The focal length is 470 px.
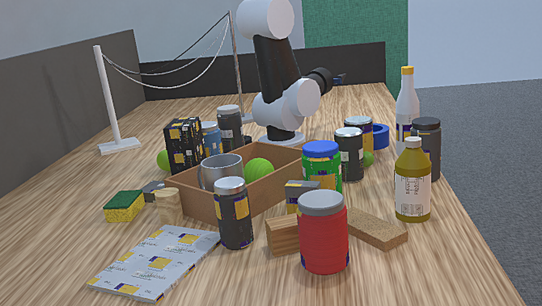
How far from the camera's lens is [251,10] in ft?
4.076

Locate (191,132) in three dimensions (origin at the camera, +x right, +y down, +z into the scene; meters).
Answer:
(-0.192, -0.048, 1.139)

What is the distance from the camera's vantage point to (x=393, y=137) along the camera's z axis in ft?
4.597

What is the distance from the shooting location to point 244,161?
4.030ft

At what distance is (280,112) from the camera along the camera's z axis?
4.274ft

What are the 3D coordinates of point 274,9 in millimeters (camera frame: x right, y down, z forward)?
(9, -369, 1221)

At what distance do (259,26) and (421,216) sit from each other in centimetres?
65.0

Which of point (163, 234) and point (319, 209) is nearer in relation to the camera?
point (319, 209)

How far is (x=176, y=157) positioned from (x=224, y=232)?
362 mm

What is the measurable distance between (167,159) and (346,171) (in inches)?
19.67

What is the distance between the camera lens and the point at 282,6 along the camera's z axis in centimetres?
124.2

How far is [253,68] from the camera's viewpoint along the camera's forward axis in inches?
86.65

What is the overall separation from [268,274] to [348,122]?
55.1 centimetres

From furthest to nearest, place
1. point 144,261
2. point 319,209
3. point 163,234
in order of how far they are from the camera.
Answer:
point 163,234 → point 144,261 → point 319,209

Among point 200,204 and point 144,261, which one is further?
point 200,204

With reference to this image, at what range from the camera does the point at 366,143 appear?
1.214 m

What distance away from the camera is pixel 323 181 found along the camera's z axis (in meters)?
0.963
